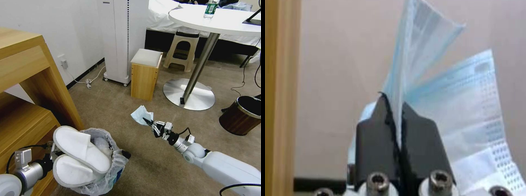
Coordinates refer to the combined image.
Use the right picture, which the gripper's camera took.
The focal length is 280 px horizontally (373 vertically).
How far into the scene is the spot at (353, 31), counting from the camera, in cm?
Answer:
111 centimeters
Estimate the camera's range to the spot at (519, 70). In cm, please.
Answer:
127 centimeters
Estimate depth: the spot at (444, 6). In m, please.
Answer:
1.17 meters
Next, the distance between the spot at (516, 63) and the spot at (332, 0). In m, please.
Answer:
0.82 meters
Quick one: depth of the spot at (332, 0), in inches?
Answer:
42 inches
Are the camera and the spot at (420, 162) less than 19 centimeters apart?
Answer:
yes
